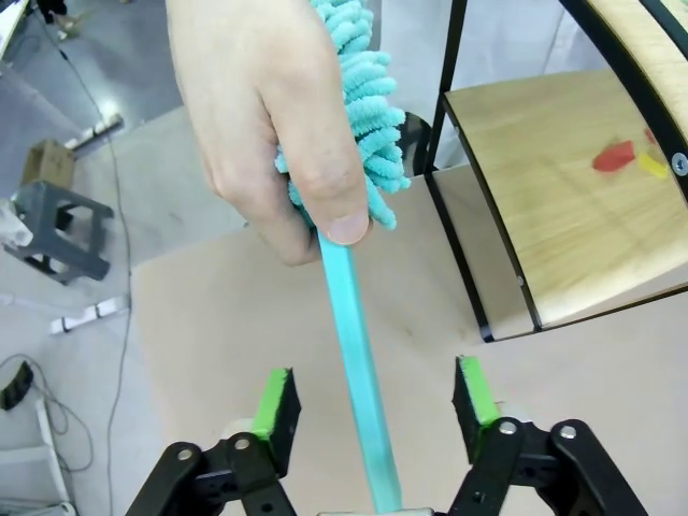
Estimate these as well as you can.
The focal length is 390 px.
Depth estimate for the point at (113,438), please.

Approximately 1.28 meters

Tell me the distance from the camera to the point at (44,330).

Approximately 1.44 meters

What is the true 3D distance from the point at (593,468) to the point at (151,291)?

Approximately 0.49 meters

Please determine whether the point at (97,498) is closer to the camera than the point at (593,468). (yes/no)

No

